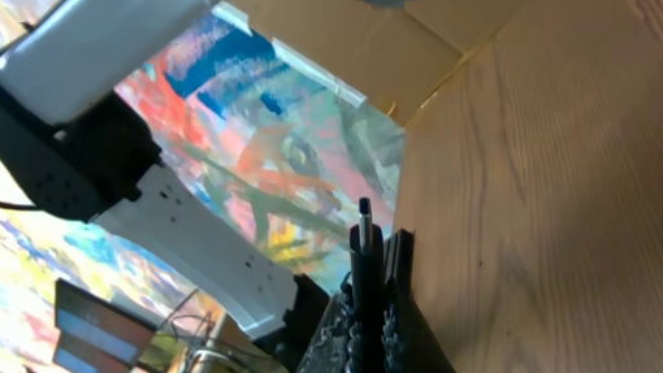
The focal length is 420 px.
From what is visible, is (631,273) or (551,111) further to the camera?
(551,111)

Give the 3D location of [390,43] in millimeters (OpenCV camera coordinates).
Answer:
(116, -279, 806)

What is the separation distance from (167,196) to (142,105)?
2.539 ft

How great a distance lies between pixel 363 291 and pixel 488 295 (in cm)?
38.2

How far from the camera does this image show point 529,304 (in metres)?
0.368

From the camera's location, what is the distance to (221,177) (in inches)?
47.31

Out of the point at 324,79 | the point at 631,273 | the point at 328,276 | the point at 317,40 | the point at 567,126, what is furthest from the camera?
the point at 328,276

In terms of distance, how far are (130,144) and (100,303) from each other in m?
1.425

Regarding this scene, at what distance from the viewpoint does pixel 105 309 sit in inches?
63.02

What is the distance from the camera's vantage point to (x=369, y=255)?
8.6 cm

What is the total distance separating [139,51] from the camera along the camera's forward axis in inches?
10.39

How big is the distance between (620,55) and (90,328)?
195.3cm

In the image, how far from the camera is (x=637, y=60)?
39.0cm

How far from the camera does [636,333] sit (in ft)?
0.898

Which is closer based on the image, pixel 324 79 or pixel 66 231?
pixel 324 79

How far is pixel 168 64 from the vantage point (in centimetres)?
97.4

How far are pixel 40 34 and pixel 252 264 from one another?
0.267 meters

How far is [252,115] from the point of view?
1.028 metres

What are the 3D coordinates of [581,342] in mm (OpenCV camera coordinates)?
(188, 117, 307)

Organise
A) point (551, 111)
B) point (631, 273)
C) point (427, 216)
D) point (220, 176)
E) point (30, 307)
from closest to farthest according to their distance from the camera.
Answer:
point (631, 273)
point (551, 111)
point (427, 216)
point (220, 176)
point (30, 307)

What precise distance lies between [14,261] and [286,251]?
1.224m

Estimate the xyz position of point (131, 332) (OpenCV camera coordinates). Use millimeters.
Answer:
(-755, 552, 1667)
